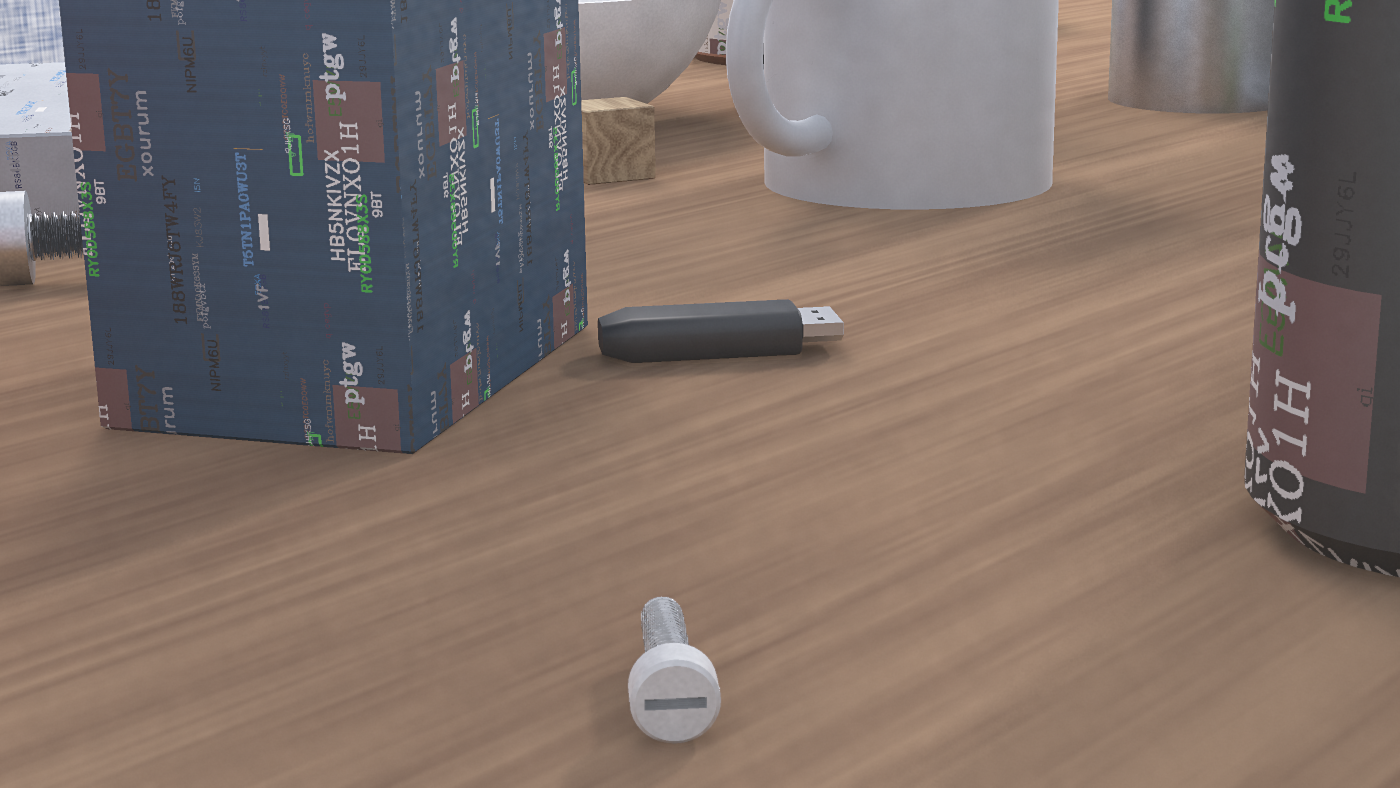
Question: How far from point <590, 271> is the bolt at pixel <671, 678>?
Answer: 0.267 m.

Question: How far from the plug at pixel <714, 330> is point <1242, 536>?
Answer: 0.135 m.

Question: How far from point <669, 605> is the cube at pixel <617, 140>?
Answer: 0.360 m.

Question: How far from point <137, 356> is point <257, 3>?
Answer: 0.072 m.

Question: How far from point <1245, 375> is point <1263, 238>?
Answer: 0.102 m.

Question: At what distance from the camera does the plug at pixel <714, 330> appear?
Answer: 0.431 m.

